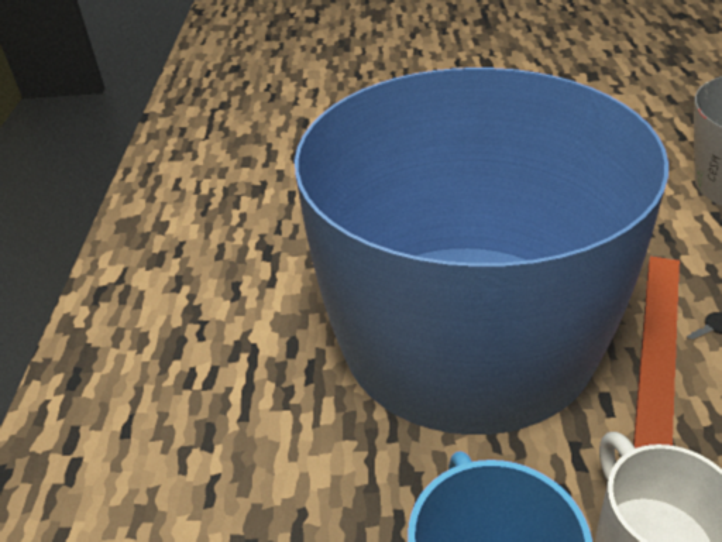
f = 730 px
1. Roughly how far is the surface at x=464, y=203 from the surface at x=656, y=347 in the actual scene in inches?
8.1 in.
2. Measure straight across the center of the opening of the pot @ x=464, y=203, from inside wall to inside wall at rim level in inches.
9.6 in.
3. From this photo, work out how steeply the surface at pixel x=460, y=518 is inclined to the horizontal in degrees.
87 deg.
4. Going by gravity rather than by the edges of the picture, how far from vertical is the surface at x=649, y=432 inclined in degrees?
90 deg.
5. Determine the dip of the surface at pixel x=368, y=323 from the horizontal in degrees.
86 deg.
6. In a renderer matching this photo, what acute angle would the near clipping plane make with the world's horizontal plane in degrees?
49 deg.
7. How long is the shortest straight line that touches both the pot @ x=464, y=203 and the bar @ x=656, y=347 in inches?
1.2 in.
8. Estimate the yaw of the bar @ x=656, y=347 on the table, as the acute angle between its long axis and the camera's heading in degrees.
22 deg.
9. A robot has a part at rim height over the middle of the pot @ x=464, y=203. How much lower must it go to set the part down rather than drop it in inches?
6.8 in.
